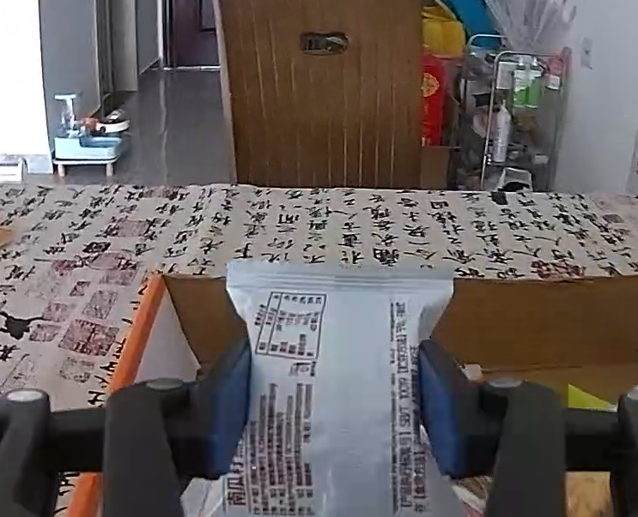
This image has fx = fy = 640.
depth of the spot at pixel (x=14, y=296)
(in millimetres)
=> The spot at pixel (x=14, y=296) is at a depth of 439 mm.
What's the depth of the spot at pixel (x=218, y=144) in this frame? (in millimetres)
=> The distance from the camera to the spot at pixel (x=218, y=144) is 3029 mm.
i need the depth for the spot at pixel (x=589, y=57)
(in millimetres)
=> From the viewpoint of this photo, the spot at pixel (x=589, y=57) is 1730 mm away.
